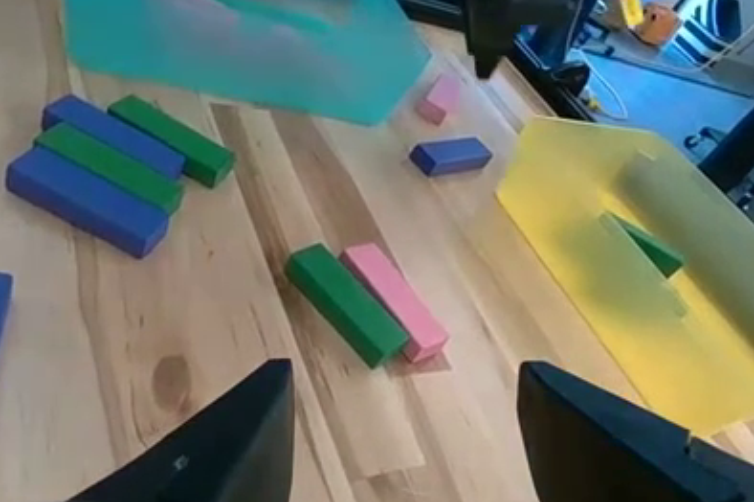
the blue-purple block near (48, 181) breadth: 3 cm.
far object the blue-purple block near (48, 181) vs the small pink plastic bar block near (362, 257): The small pink plastic bar block.
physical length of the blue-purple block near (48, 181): 8 cm.
